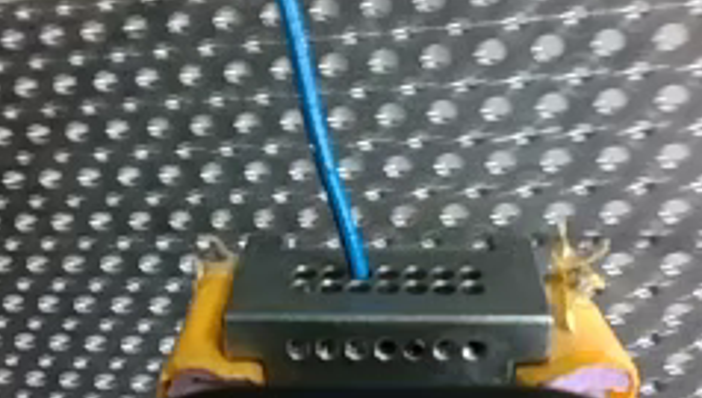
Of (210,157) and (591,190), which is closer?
(591,190)

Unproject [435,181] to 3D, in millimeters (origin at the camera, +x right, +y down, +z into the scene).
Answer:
(35, -7, 364)

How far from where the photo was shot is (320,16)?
361 mm

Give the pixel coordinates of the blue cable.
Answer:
[305, 86]

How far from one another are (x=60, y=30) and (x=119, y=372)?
0.554 ft

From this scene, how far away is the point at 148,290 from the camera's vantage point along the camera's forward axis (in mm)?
430

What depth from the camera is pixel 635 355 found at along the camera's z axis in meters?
0.355

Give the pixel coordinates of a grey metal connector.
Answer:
(384, 302)

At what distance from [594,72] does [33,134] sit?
0.844ft

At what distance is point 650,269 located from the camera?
0.343m

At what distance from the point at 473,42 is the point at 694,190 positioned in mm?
100

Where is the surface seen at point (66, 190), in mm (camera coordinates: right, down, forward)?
(-135, -4, 430)

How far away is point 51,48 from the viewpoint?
41.1 centimetres

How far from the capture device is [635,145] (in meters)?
0.332

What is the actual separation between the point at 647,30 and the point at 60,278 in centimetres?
29.8

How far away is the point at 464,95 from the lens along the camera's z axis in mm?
350

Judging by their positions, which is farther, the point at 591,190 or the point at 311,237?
the point at 311,237

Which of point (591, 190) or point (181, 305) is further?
point (181, 305)

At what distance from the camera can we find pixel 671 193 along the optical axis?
332mm
